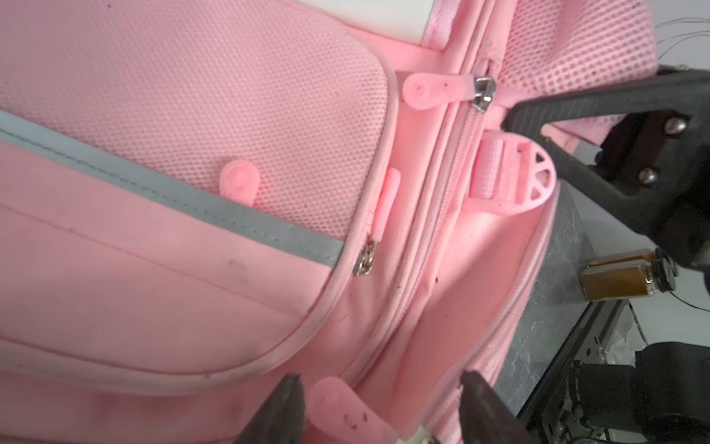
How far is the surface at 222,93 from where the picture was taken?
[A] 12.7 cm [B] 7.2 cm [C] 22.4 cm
[A] 12.7 cm
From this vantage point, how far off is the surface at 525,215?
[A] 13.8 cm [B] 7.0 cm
[A] 13.8 cm
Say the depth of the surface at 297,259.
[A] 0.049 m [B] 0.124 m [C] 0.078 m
[B] 0.124 m
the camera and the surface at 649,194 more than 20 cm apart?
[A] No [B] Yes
[A] No
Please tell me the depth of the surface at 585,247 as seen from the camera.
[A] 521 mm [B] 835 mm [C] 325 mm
[A] 521 mm
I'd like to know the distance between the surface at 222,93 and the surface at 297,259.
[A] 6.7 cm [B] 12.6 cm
[A] 6.7 cm
